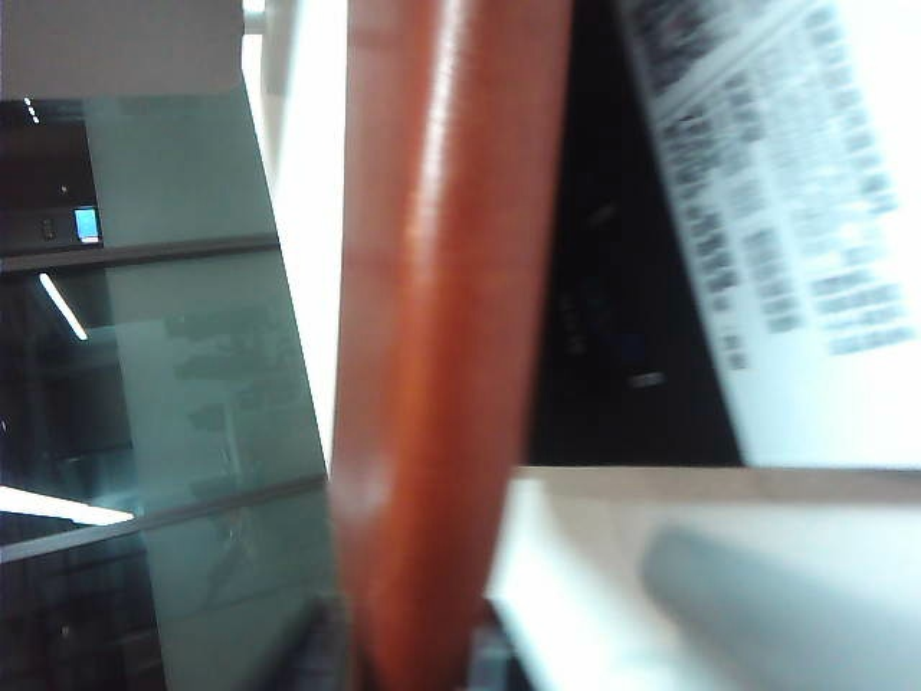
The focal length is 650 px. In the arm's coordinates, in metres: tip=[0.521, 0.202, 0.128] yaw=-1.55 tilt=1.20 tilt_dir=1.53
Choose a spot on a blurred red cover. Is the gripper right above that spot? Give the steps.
Blurred red cover: pixel (445, 331)
Spot straight below the gripper: (414, 596)
Error right in the picture ~ -0.015 m (measured in the arm's xy plane; from this camera angle, the point appears right of the landing spot)
Error up in the picture ~ 0.034 m
Picture right, in the arm's axes = (cos(yaw), sin(yaw)) = (cos(-1.55), sin(-1.55)) = (0.021, -1.000)
Picture up, in the arm's axes = (-sin(yaw), cos(yaw)) = (1.000, 0.021)
Move = error right * picture right + error up * picture up = -0.015 * (0.021, -1.000) + 0.034 * (1.000, 0.021) = (0.034, 0.016) m
New position = tip + move = (0.521, 0.202) + (0.034, 0.016) = (0.555, 0.218) m
Length of the move = sqrt(0.034**2 + 0.016**2) = 0.038 m
Lined up (within 0.02 m)? 0.038 >= 0.02, so no
